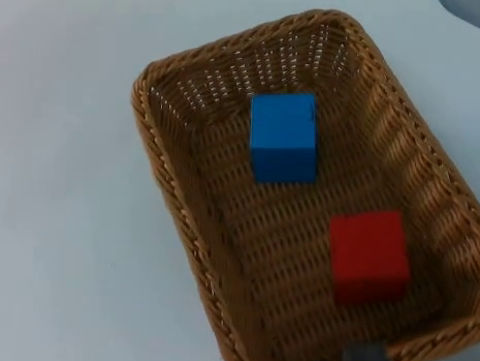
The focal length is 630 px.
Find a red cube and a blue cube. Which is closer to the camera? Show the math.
Red cube: pixel (369, 248), depth: about 42.0 cm
Blue cube: pixel (284, 134), depth: about 46.5 cm
Compare the depths: 42.0 < 46.5
Closer to the camera: red cube
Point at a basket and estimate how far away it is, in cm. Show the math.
Pixel: (254, 238)
Endpoints: (262, 25), (381, 339)
Size in pixels = sqrt((381 - 262)^2 + (339 - 25)^2) = 336 px
Actual size: about 26.4 cm
Depth = focal length * actual size / size in pixels = 630 * 26.4 / 336 = 49.5 cm
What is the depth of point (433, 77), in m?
0.56
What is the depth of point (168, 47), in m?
0.59
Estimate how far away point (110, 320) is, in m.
0.47
